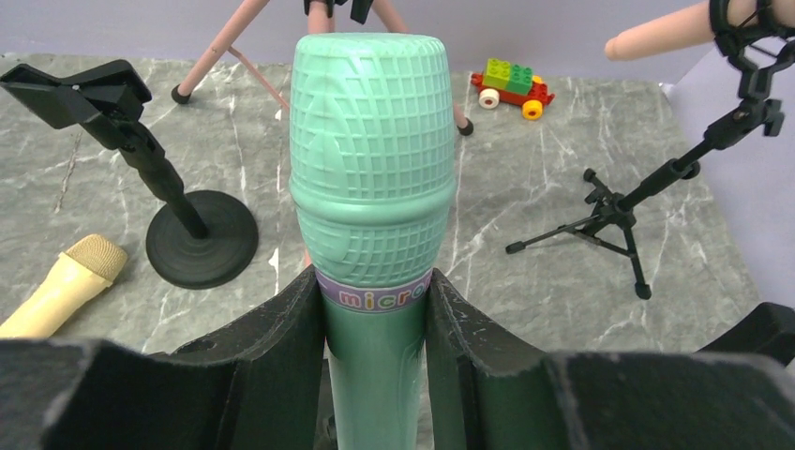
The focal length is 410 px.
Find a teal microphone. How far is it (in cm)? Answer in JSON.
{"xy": [371, 93], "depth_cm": 8.5}
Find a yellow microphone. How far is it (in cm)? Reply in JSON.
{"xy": [83, 272], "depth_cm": 35.7}
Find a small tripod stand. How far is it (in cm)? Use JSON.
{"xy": [757, 112], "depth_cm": 29.3}
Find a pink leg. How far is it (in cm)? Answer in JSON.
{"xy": [396, 19], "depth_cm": 32.2}
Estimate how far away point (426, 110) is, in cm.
9.2
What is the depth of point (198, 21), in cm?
48.5
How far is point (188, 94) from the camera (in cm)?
47.8
